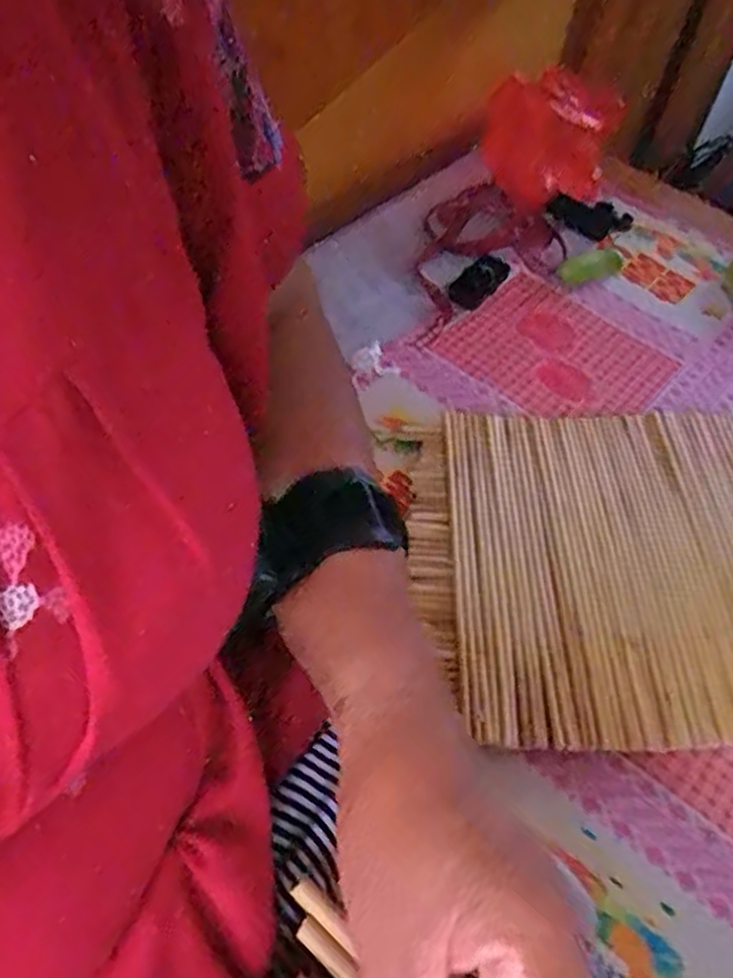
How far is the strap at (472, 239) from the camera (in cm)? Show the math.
Endpoints: (424, 289), (554, 223)
True size ≈ 21.8 cm
Size in the image = √((554 - 424)² + (289 - 223)²) = 146 px
Focal length ≈ 750 px
Depth = focal length × true size / size in the image = 750 × 21.8 / 146 = 112.0 cm
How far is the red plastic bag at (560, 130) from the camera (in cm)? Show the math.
Endpoints: (544, 71), (544, 207)
True size ≈ 20.4 cm
Size in the image = 207 - 71 = 136 px
Depth = focal length × true size / size in the image = 750 × 20.4 / 136 = 112.5 cm
